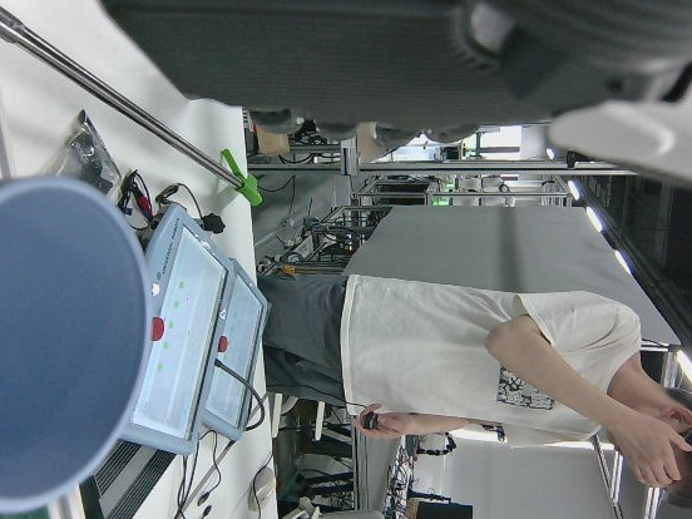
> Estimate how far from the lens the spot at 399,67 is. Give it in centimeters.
About 8.9 cm.
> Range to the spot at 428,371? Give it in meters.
The spot at 428,371 sits about 1.245 m away.
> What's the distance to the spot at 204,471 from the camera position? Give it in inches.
Roughly 41.0 in from the viewpoint.
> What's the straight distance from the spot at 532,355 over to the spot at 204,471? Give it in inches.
25.4 in
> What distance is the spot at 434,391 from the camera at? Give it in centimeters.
125.1 cm.
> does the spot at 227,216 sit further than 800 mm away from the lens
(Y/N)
Y.
